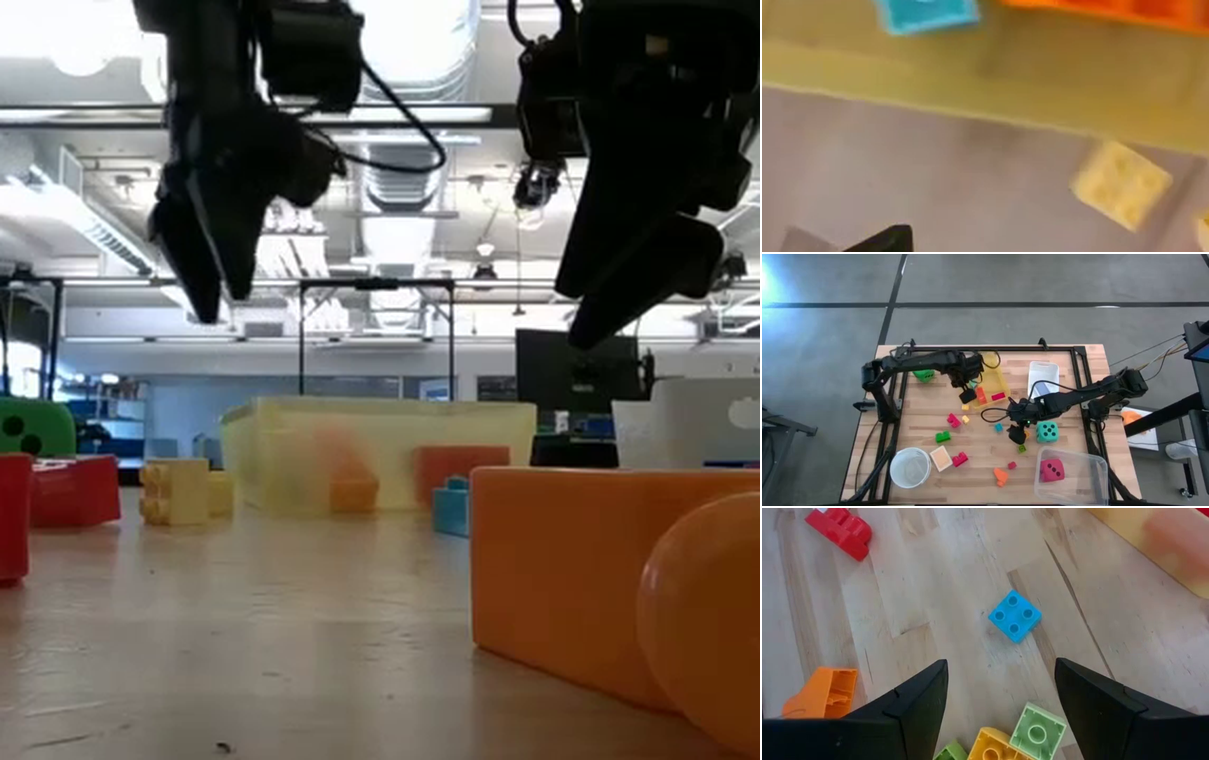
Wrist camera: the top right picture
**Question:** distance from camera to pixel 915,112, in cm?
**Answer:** The camera is 23.3 cm from pixel 915,112.

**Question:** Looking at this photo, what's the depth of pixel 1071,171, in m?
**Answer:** I'd estimate 0.233 m.

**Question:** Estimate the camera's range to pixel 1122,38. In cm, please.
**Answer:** It's about 22.0 cm away.

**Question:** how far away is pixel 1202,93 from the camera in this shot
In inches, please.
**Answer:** It's roughly 8.7 in from the lens.

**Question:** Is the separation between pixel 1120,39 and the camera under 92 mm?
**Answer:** No.

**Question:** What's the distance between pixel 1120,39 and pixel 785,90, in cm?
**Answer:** My estimate is 15.7 cm.

